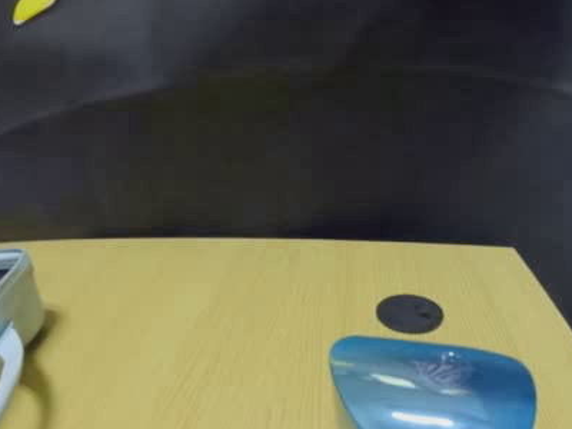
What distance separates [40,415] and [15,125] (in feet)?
1.691

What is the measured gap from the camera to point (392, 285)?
43.0cm

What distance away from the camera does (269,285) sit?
0.442 meters

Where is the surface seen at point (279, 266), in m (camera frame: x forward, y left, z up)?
(0.480, 0.006, -0.060)

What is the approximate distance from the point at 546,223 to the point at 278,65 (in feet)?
1.326

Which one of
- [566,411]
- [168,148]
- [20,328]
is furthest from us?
[168,148]

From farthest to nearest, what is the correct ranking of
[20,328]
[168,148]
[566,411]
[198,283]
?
[168,148] > [198,283] > [20,328] > [566,411]

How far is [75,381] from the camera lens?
1.050 feet

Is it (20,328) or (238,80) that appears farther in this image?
(238,80)

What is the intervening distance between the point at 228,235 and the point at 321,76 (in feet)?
0.841

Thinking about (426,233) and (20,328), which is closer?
(20,328)

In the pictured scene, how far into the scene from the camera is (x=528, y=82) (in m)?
0.483

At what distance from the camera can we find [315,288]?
0.431 m

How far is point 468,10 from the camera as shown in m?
0.464

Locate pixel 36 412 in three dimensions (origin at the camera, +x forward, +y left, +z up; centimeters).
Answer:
(28.6, 19.8, -14.9)

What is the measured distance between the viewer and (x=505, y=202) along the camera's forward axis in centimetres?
54.3

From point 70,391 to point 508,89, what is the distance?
55.8 cm

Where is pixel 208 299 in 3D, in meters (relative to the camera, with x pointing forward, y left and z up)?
(0.424, 0.073, -0.086)

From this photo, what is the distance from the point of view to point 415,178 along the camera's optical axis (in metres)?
0.550

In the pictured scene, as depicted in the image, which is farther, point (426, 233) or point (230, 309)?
point (426, 233)

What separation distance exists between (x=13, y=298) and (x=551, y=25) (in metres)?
0.638

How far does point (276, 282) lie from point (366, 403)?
0.374 meters

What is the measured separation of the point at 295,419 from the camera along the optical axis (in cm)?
26.6
